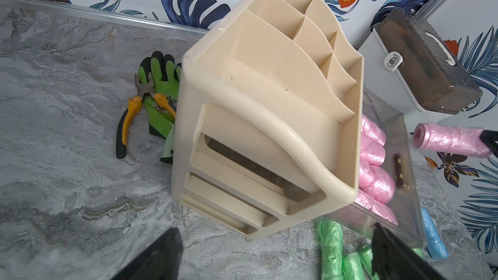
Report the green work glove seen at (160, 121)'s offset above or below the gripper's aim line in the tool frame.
8.0 centimeters down

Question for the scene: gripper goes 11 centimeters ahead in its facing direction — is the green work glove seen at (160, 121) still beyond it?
yes

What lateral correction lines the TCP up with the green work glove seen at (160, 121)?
20.9 centimeters to the left

